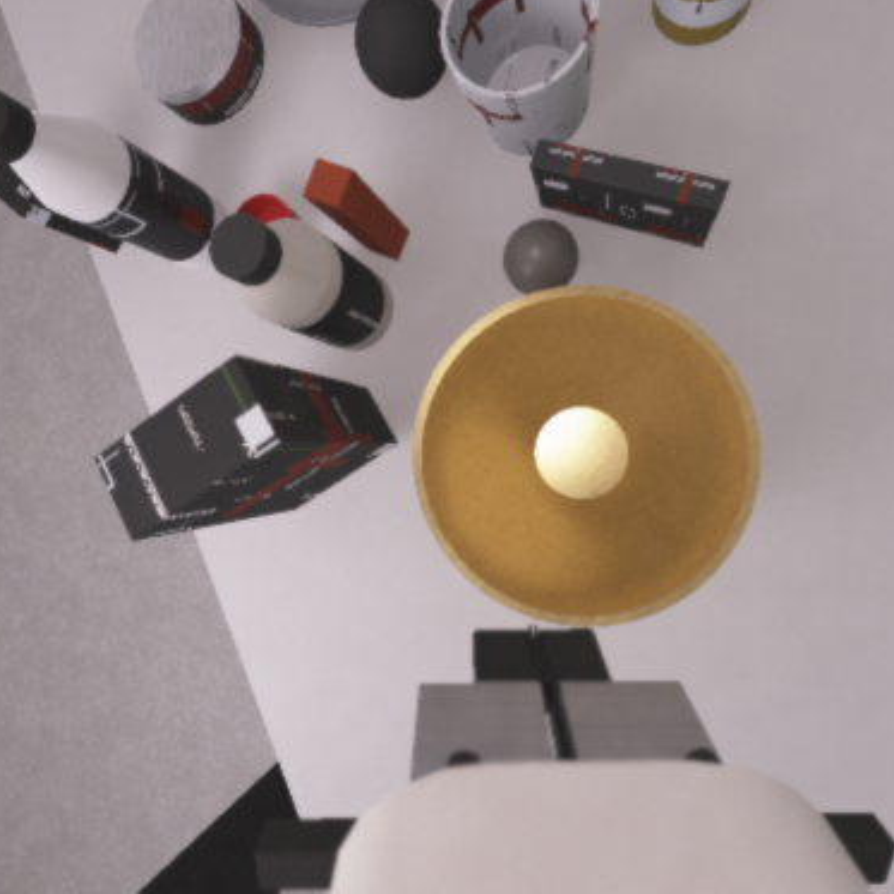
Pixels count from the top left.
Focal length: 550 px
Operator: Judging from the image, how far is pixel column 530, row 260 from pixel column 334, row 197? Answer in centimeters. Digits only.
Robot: 10.6
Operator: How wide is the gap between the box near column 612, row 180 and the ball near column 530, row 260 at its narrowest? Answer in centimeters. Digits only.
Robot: 1.5
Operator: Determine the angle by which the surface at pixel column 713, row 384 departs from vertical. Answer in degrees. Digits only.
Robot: 20
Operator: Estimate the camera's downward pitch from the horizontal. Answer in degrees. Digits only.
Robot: 73
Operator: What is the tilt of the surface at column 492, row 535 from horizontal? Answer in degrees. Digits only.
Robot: 60
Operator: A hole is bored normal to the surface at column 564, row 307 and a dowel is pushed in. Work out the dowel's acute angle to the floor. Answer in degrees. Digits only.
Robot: 20
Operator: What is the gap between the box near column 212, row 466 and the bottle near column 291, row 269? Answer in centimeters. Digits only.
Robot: 2.5
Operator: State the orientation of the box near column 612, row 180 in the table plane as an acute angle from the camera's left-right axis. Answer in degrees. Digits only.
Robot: 21
